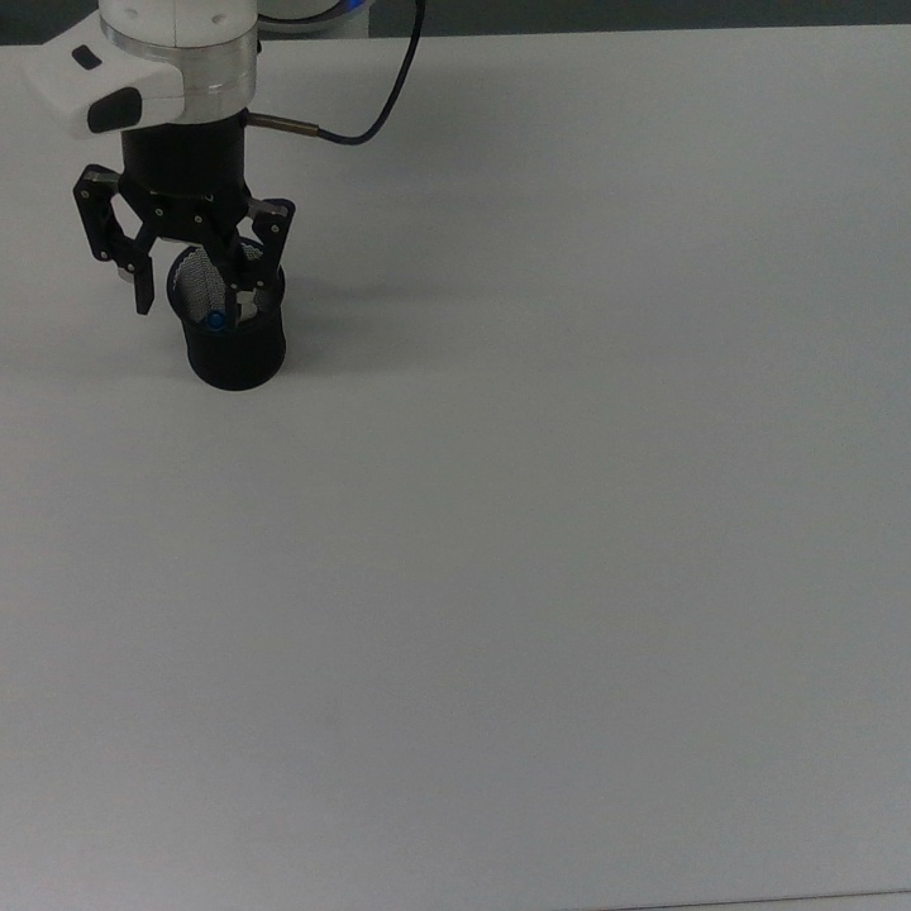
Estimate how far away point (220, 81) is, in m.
0.631
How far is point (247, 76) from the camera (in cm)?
64.7
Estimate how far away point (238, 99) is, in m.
0.649
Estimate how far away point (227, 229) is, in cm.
73.0
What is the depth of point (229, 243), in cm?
74.9
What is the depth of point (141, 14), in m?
0.598
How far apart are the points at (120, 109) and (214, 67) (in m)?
0.056
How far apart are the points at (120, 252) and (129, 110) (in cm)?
15.5
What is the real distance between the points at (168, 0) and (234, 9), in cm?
3.7
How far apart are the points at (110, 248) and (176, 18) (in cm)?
19.7
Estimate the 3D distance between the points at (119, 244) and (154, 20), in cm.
19.2
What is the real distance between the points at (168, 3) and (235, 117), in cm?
9.1
